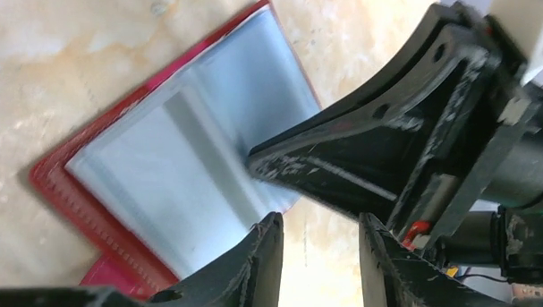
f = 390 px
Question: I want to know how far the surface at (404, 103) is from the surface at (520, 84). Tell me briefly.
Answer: Close to 0.041 m.

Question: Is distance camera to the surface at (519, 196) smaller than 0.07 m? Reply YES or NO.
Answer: NO

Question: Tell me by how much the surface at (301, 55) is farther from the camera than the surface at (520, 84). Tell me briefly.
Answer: About 0.137 m.

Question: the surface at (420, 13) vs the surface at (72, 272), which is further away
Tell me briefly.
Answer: The surface at (420, 13) is more distant.

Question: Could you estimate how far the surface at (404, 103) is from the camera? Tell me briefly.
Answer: Close to 0.149 m.

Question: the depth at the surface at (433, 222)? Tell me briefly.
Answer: Estimated at 0.169 m.

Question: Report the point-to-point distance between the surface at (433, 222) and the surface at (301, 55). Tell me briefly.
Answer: My estimate is 0.148 m.

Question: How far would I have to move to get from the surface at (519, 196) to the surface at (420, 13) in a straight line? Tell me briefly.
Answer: Close to 0.355 m.

